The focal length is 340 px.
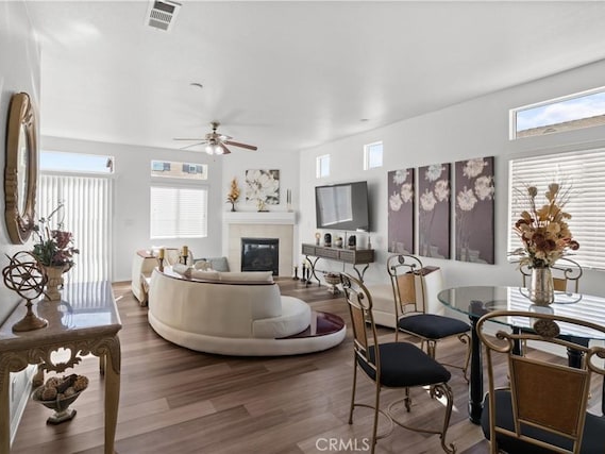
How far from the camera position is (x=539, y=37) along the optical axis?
2.84m

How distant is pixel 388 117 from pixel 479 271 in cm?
250

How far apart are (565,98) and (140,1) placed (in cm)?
401

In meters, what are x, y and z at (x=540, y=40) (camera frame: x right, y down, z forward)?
(2.01, -1.57, 2.89)

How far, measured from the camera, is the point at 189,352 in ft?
11.2

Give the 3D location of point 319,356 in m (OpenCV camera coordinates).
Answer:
(0.17, 1.29, 3.37)

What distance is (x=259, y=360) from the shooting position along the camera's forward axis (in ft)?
10.6

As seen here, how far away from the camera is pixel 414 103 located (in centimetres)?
444

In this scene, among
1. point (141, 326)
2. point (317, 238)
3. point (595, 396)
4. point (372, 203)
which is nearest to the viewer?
point (595, 396)

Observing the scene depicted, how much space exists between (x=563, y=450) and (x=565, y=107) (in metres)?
3.53

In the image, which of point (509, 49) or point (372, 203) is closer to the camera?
point (509, 49)

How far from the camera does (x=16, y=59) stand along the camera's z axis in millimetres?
2099

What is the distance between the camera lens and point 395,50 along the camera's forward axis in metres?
3.05

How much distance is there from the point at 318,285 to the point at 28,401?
5.04 meters

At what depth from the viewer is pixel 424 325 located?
2.63m

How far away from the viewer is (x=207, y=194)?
7.80 metres

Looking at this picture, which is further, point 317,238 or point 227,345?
point 317,238

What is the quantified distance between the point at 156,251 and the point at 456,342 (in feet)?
15.3

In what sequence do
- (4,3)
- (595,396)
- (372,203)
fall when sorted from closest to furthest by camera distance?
1. (4,3)
2. (595,396)
3. (372,203)

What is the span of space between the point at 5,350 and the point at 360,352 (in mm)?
1850

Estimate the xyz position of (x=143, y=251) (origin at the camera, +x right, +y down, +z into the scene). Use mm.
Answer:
(-2742, 421, 5801)

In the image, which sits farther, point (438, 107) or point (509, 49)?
point (438, 107)

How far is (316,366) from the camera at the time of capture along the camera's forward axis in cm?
315
